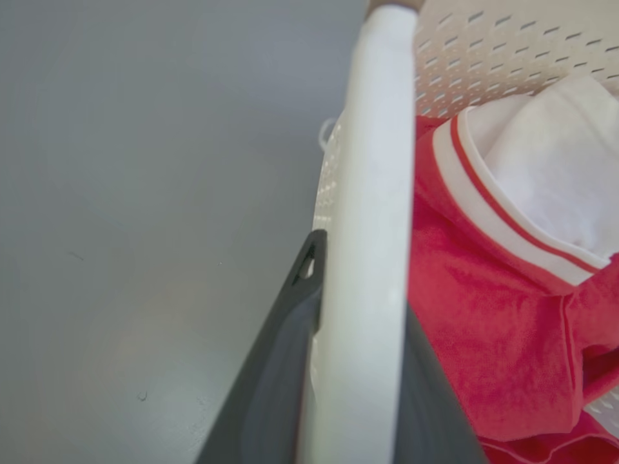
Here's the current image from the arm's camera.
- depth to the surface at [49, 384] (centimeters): 29.5
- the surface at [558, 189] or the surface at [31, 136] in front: surface at [558, 189]
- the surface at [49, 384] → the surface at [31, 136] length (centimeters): 22.9
